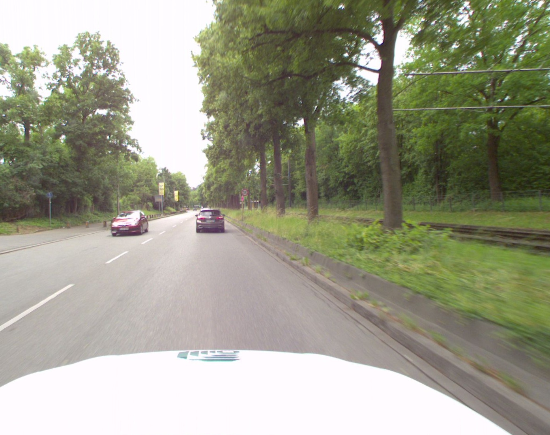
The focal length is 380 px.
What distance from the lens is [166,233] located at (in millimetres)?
22306

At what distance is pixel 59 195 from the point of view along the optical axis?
96.1 ft

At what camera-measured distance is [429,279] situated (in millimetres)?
6138

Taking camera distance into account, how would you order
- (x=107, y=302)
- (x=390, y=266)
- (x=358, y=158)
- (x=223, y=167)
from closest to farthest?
(x=107, y=302) < (x=390, y=266) < (x=358, y=158) < (x=223, y=167)

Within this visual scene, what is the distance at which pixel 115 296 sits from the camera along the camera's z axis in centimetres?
628

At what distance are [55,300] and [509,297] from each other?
244 inches

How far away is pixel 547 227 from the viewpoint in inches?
800

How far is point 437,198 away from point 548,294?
31.6m

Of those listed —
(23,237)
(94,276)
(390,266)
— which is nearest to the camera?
(390,266)

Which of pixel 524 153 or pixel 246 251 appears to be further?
pixel 524 153

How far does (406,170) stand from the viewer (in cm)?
3846

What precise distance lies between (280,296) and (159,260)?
5105 millimetres

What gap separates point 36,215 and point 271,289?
2762 centimetres

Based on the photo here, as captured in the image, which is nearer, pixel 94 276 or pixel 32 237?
pixel 94 276

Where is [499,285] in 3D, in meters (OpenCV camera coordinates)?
(2.73, 0.84, 5.46)

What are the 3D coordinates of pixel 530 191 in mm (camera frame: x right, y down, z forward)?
(15041, -1635, 26579)

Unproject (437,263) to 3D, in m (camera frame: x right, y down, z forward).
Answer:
(2.44, 0.69, 6.59)

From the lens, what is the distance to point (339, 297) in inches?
262

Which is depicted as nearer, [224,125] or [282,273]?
[282,273]

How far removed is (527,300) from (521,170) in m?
26.4

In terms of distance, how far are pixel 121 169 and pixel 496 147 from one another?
39861 mm

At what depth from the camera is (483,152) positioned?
30.7m

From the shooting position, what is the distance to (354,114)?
47.2 ft
